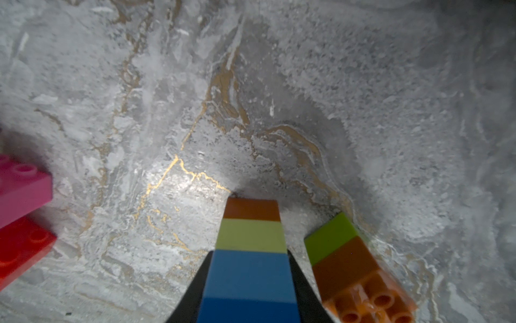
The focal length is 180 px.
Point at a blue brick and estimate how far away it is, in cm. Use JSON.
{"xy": [219, 310], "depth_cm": 5.6}
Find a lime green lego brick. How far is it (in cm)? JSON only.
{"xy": [337, 231], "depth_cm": 9.6}
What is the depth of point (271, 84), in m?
0.08
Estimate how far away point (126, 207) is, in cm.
10.3
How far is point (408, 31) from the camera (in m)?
0.07
